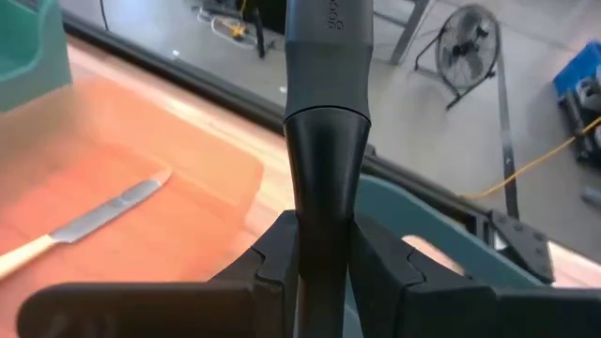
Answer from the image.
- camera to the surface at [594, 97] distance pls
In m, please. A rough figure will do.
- 2.3 metres
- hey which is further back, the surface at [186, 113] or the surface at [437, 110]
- the surface at [437, 110]
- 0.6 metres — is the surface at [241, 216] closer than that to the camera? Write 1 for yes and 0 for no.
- 1
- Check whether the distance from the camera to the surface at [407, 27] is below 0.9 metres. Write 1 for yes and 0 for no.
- 0
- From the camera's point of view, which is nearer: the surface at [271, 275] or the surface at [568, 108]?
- the surface at [271, 275]
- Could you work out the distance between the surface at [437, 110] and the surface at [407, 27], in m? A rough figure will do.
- 0.7 metres
